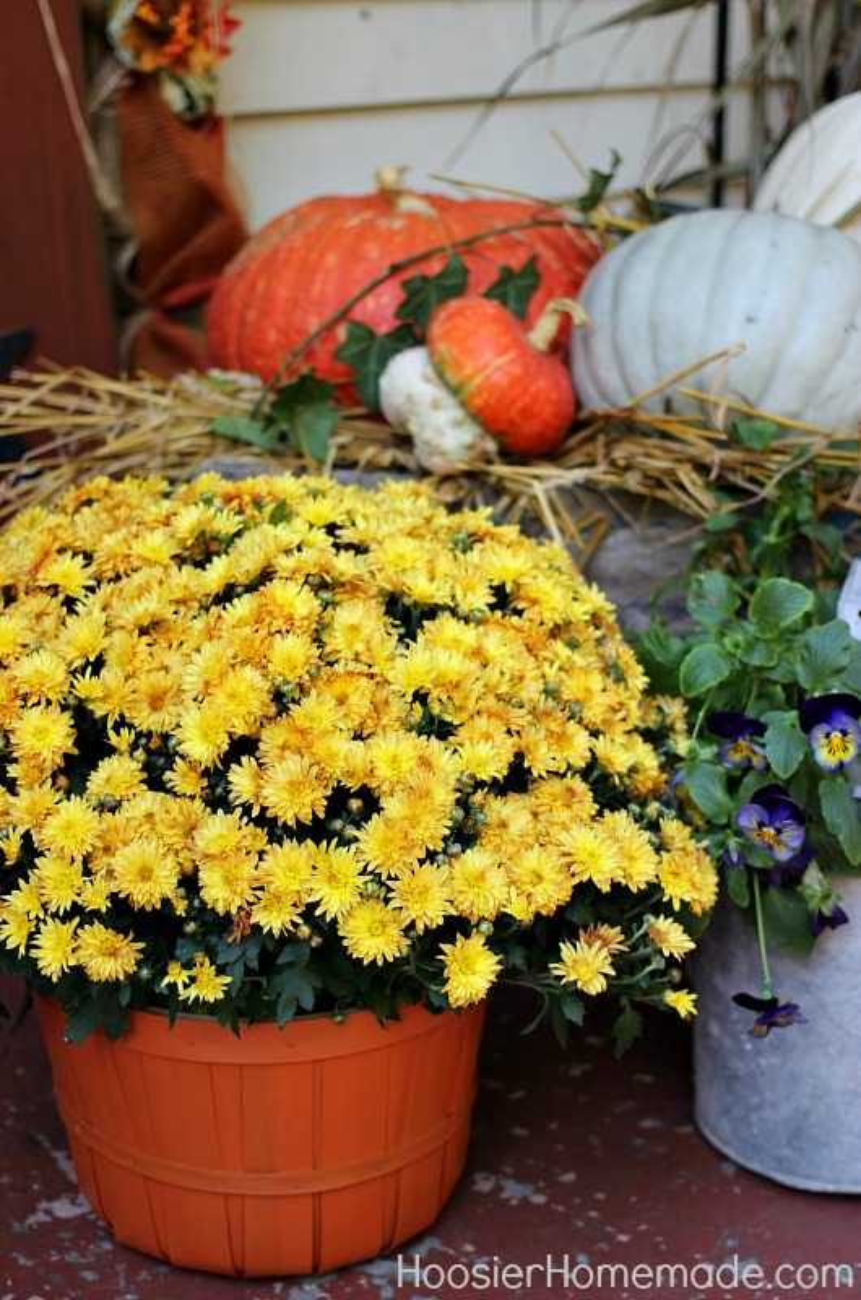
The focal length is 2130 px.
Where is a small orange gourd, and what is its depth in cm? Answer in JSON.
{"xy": [506, 371], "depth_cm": 174.4}
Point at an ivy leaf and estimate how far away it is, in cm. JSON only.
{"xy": [304, 413], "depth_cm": 184.3}
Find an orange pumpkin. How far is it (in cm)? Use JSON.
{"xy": [363, 254], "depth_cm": 195.0}
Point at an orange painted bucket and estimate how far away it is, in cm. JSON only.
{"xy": [268, 1133], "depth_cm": 140.5}
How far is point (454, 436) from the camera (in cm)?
177.4
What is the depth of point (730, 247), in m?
1.789
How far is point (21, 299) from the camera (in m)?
2.032
